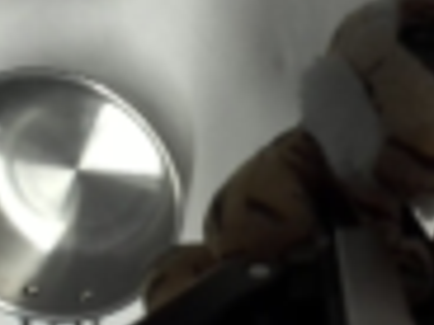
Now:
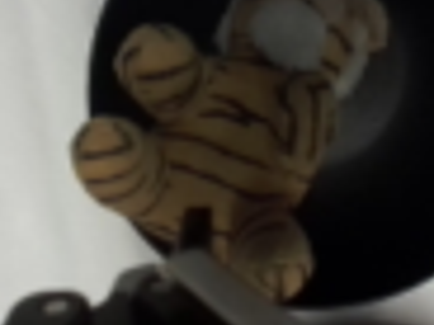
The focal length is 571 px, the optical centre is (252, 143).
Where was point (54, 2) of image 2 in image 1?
out of view
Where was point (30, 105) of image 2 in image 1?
out of view
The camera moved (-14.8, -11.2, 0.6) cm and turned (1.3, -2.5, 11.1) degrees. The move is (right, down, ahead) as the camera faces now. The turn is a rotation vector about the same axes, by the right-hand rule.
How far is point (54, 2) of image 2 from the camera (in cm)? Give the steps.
Match in image 1: out of view, so can't triangulate
Estimated depth ≈ 26.6 cm
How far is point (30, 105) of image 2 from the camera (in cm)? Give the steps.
Match in image 1: out of view, so can't triangulate
Estimated depth ≈ 27.9 cm
